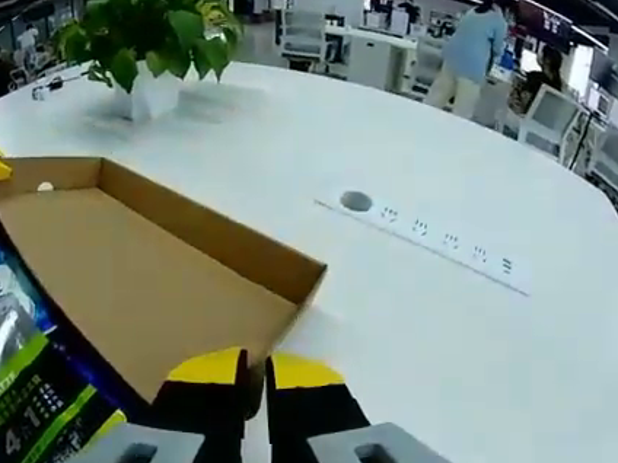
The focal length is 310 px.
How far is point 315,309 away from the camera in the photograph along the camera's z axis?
0.257 metres

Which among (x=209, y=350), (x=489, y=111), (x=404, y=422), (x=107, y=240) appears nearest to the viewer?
(x=209, y=350)

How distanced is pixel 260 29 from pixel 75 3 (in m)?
3.758

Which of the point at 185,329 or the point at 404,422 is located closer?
the point at 185,329

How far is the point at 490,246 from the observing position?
34.7 cm

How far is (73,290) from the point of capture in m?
0.145

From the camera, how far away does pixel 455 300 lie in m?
0.279

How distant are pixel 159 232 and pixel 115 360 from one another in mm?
173

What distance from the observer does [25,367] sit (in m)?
0.107

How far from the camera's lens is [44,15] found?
2.924 metres

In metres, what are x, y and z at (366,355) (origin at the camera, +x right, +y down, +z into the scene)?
(0.049, 0.098, 0.228)

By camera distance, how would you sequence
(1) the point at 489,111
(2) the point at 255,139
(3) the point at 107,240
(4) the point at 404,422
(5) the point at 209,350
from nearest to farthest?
(5) the point at 209,350 < (4) the point at 404,422 < (3) the point at 107,240 < (2) the point at 255,139 < (1) the point at 489,111

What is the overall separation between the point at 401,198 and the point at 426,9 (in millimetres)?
6227

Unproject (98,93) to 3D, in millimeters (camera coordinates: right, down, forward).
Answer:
(-601, -408, 678)

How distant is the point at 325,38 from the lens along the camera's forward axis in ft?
8.861

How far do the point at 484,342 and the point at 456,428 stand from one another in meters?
0.090

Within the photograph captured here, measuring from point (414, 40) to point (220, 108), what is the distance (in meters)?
4.792

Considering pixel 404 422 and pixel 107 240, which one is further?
pixel 107 240

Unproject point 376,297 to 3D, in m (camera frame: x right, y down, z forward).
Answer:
(0.063, 0.060, 0.274)

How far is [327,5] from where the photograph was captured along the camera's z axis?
432.1cm

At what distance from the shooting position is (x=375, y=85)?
2.715m

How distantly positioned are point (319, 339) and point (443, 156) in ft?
1.440

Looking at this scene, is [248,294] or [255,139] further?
[255,139]
